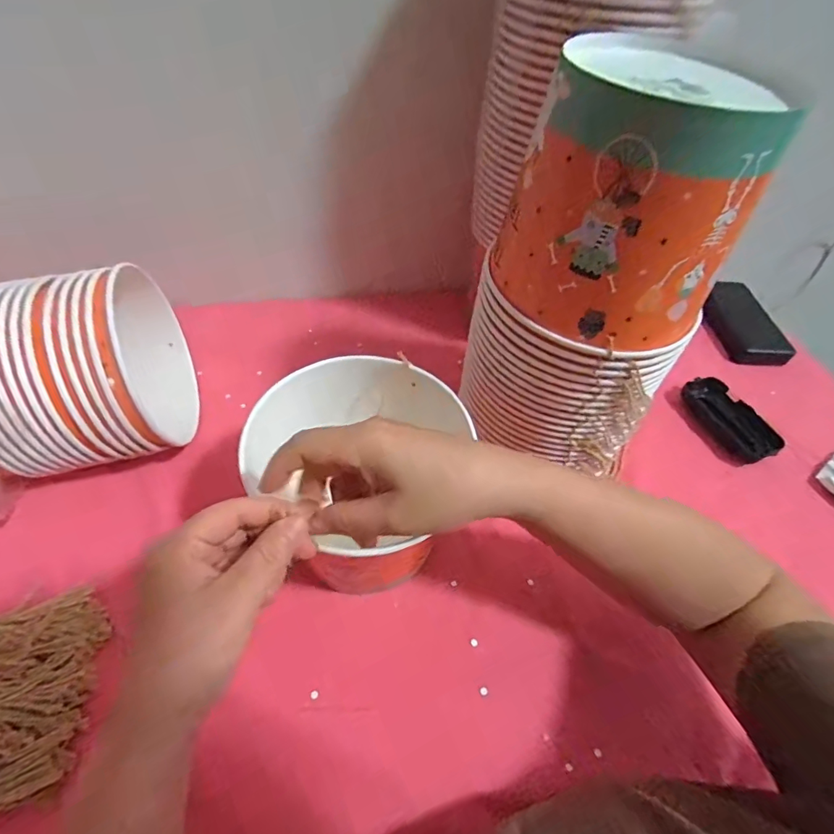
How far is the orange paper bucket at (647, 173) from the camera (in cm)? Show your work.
Edge pixels: (697, 57), (573, 340)
Actual size ≈ 19.0 cm
Apparent size = sqrt((697 - 573)^2 + (340 - 57)^2) = 309 px
Focal length ≈ 460 px
Depth = focal length * actual size / apparent size = 460 * 19.0 / 309 = 28.3 cm
